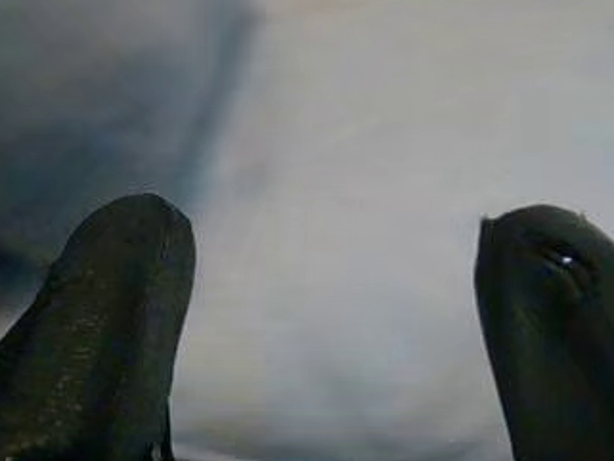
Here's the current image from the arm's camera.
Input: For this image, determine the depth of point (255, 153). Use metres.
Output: About 0.497 meters
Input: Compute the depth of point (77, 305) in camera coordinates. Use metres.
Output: About 0.073 meters
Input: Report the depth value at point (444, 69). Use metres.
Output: About 0.575 meters
